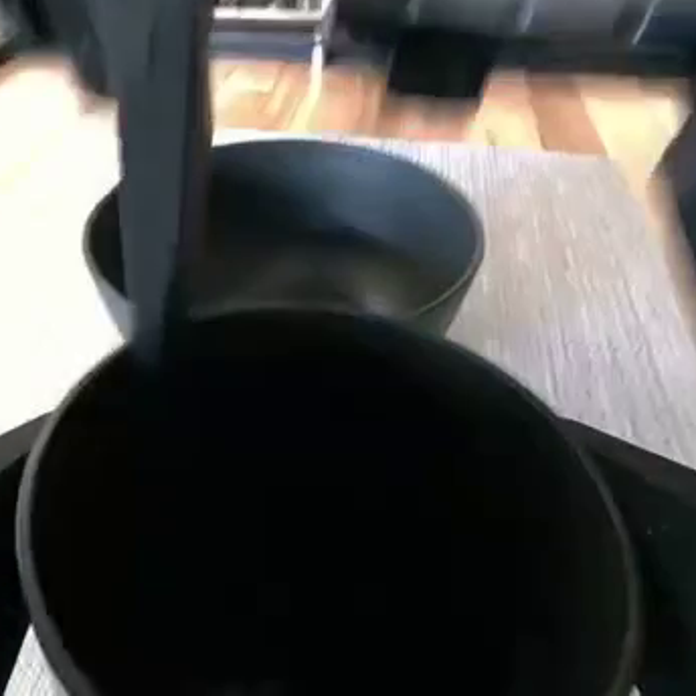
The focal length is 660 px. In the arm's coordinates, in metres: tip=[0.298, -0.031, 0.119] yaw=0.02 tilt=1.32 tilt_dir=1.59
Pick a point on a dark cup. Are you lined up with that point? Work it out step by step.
Dark cup: pixel (322, 523)
Spot straight below the gripper: below the image
Gap right in the image ≈ 0.003 m
Gap up in the image ≈ 0.015 m
Image right, in the arm's axes = (cos(yaw), sin(yaw)) = (cos(0.02), sin(0.02)) = (1.000, 0.020)
Image up, in the arm's axes = (-sin(yaw), cos(yaw)) = (-0.020, 1.000)
Move = gap right × image right + gap up × image up = 0.003 × (1.000, 0.020) + 0.015 × (-0.020, 1.000) = (0.003, 0.015) m
Goal = tip + move = (0.298, -0.031) + (0.003, 0.015) = (0.301, -0.016) m
Length of the move = √(0.003² + 0.015²) = 0.015 m
Lined up (within 0.02 m)? 0.015 < 0.02, so yes
